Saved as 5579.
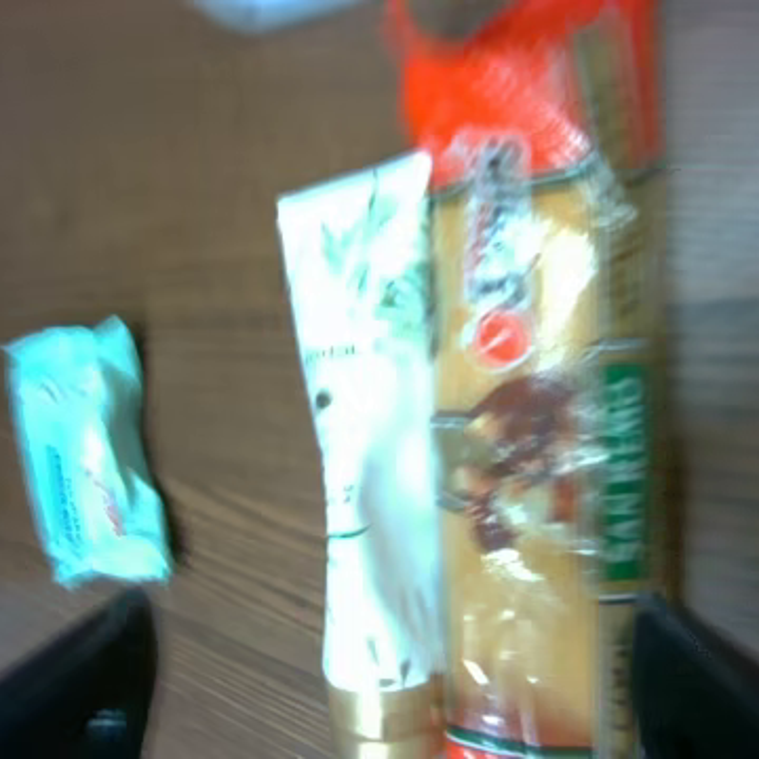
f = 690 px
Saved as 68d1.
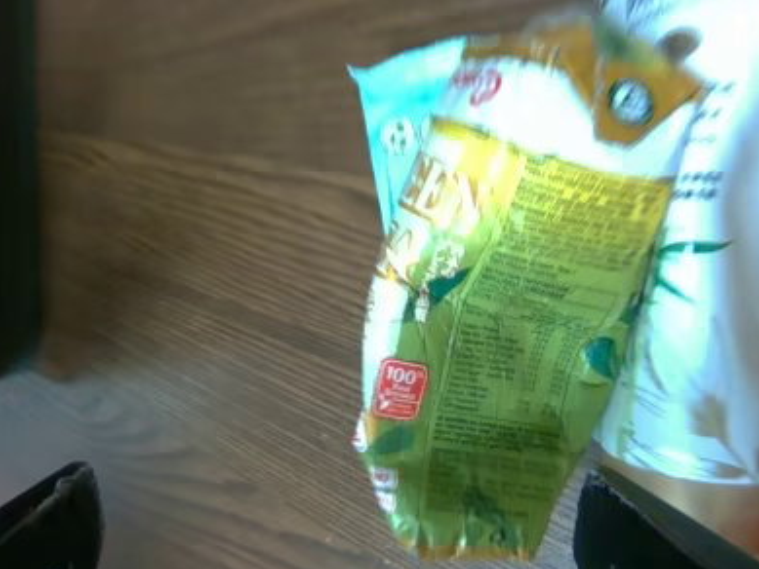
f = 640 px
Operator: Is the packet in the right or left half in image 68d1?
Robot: Right.
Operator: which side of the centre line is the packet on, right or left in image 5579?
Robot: Left.
